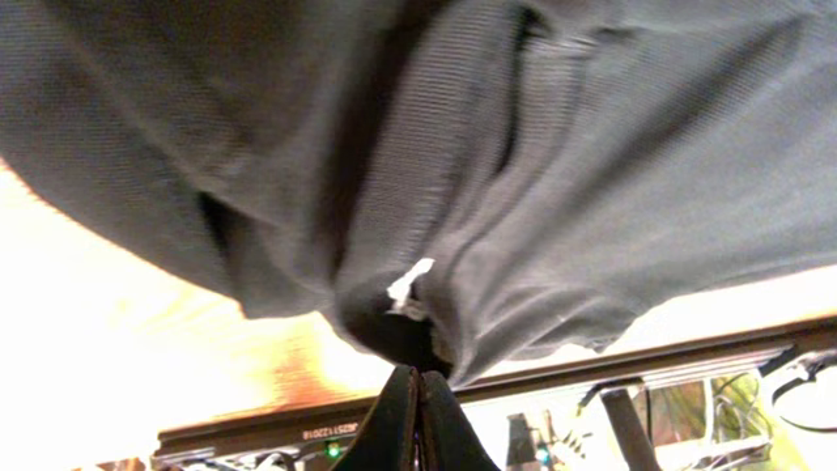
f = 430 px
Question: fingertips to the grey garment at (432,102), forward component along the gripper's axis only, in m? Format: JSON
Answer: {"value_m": 0.045}

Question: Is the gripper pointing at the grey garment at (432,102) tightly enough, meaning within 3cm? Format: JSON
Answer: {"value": false}

